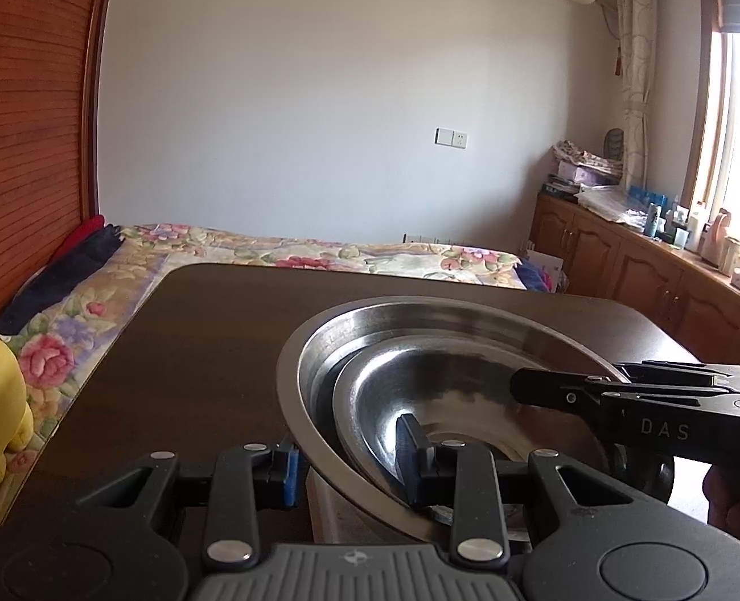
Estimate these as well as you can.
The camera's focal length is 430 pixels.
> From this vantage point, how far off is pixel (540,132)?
7.0 feet
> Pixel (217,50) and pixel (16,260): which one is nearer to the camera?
Pixel (16,260)
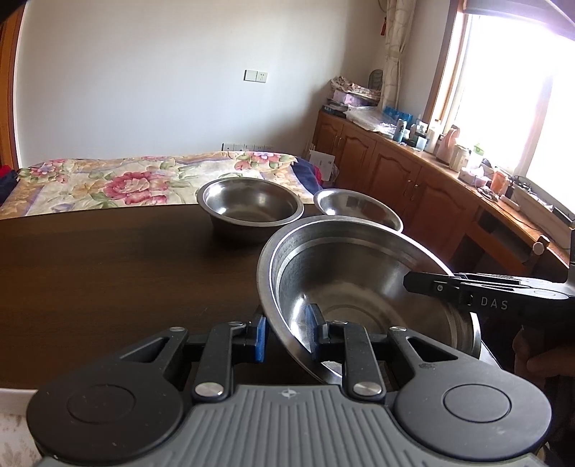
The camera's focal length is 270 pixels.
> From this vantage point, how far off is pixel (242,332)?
0.3 feet
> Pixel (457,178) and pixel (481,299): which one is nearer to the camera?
Pixel (481,299)
